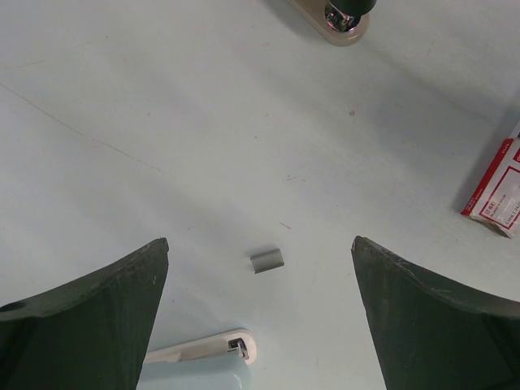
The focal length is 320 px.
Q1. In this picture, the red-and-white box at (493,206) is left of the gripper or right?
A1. Right.

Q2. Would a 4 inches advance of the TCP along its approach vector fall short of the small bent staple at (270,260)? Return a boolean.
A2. False

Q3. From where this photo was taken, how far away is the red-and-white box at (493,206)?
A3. ~9.5 inches.

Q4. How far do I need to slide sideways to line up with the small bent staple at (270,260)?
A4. Right 0.3 inches.

